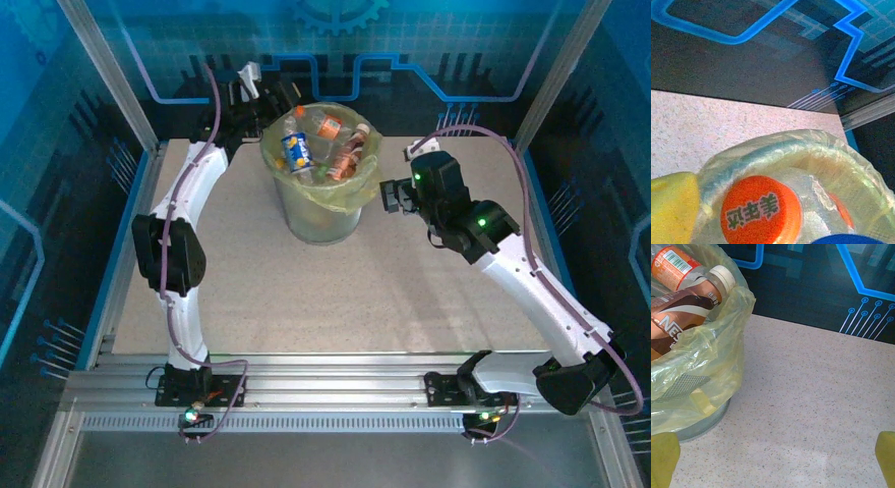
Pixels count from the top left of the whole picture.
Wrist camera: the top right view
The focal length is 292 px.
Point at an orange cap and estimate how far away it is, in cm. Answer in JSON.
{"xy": [761, 224], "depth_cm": 11.2}
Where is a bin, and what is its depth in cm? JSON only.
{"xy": [779, 149], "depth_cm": 15.8}
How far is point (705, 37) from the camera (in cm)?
35.2
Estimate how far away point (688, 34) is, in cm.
33.9
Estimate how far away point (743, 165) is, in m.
0.136
